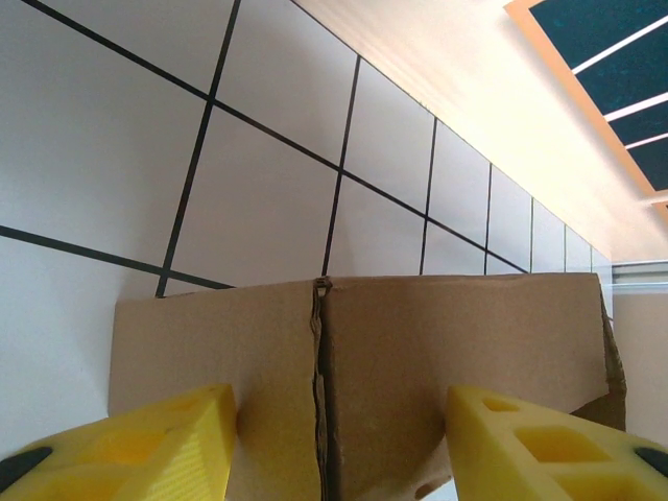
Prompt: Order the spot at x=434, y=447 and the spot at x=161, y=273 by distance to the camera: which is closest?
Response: The spot at x=434, y=447.

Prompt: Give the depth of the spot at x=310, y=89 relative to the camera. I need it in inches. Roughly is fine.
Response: 11 inches.

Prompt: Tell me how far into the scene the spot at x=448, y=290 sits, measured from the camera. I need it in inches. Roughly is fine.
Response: 4 inches.

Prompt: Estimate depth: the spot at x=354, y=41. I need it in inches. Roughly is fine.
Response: 12 inches.

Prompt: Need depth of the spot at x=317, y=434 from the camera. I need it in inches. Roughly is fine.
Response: 3 inches.

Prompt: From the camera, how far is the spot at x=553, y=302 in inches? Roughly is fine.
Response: 6 inches.

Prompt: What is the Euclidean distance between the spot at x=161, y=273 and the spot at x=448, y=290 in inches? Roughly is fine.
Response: 6 inches.

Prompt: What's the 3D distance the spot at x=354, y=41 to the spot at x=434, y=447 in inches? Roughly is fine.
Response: 12 inches.

